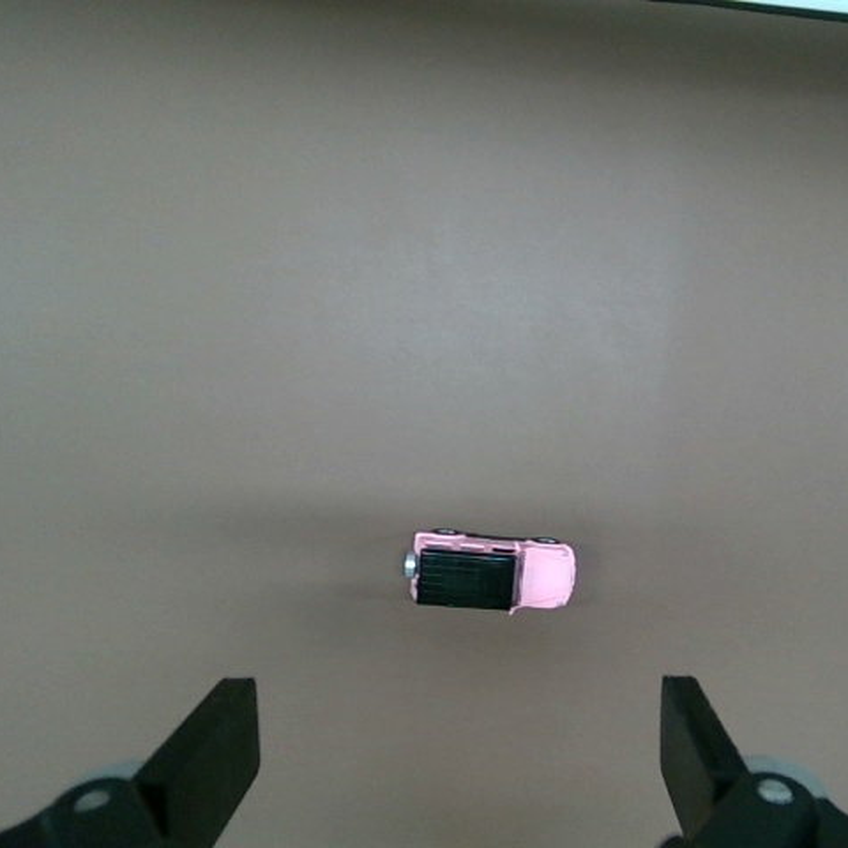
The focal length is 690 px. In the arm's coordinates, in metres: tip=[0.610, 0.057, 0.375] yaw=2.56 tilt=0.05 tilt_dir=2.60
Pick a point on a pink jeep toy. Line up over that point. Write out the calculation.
Pink jeep toy: at (456, 569)
Where the gripper would land: (467, 468)
Error right in the image: about -0.010 m
Error up in the image: about -0.068 m
Image right, in the arm's axes = (cos(yaw), sin(yaw)) = (cos(2.56), sin(2.56)) = (-0.836, 0.549)
Image up, in the arm's axes = (-sin(yaw), cos(yaw)) = (-0.549, -0.836)
Move = error right * image right + error up * image up = -0.010 * (-0.836, 0.549) + (-0.068) * (-0.549, -0.836) = (0.046, 0.051) m
New position = tip + move = (0.610, 0.057) + (0.046, 0.051) = (0.656, 0.108) m
Length of the move = sqrt(0.046^2 + 0.051^2) = 0.069 m
Lined up before the move (within 0.02 m)? 0.069 >= 0.02, so no
